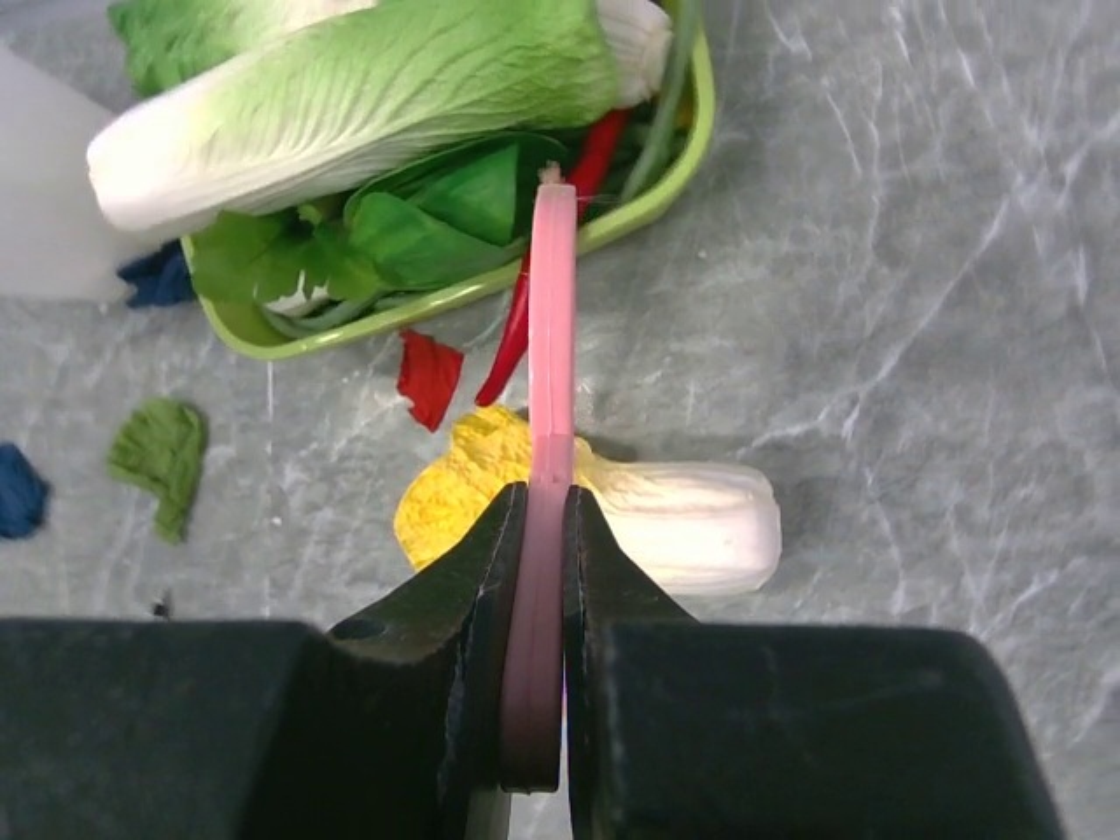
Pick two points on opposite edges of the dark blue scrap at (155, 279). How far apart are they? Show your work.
Real span ≈ 4.1 cm
Edges: (149, 257), (163, 305)
Apparent span = √((163 − 149)² + (305 − 257)²) = 50 px
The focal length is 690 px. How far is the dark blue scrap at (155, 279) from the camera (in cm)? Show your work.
Distance from the camera = focal length × real span ÷ apparent span = 690 × 4.1 ÷ 50 = 56.6 cm
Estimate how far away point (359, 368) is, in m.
0.509
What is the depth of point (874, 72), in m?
0.412
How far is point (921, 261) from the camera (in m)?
0.399
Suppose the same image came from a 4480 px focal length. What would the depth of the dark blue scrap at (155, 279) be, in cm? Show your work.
Distance from the camera = focal length × real span ÷ apparent span = 4480 × 4.1 ÷ 50 = 367.4 cm
